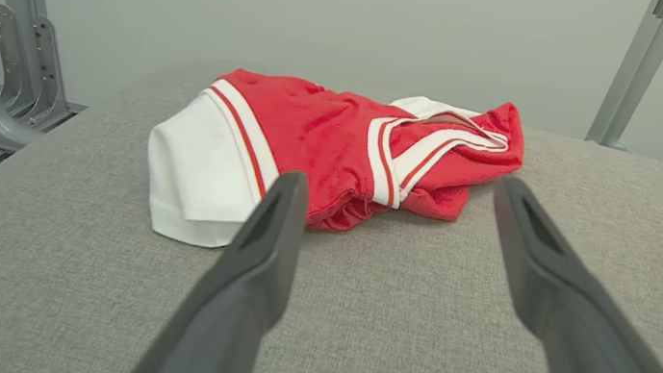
[INFO] distance from camera to pixel column 29, row 101 (millimeters): 877
[INFO] pixel column 539, row 290 z-depth (millimeters): 76
[INFO] closest to lens, pixel column 48, row 189 or pixel column 8, row 122: pixel column 48, row 189
[INFO] pixel column 342, row 243 depth value (millimeters): 282
[INFO] pixel column 342, row 243 distance from pixel column 435, row 273 (millimeters): 58
